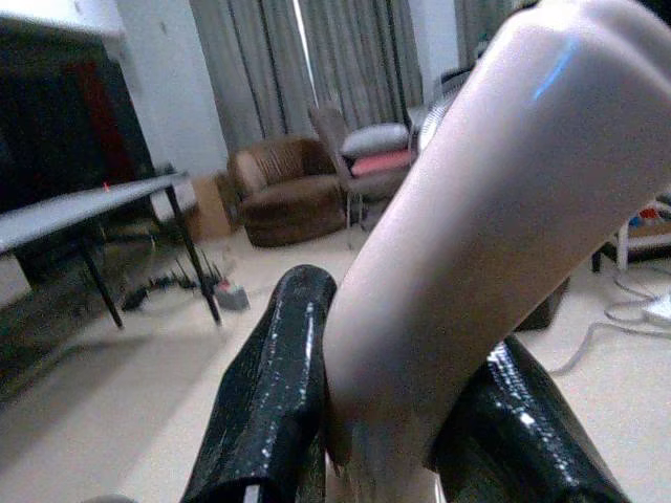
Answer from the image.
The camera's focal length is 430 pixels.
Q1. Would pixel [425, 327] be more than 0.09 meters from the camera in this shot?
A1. no

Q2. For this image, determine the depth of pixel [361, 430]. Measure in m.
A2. approximately 0.066 meters

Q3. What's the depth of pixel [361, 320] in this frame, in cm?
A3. approximately 6.1 centimeters

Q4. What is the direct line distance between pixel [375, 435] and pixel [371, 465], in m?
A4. approximately 0.008 meters

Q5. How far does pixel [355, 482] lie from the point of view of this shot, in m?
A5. approximately 0.073 meters

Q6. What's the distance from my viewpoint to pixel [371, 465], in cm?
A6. approximately 6.9 centimeters

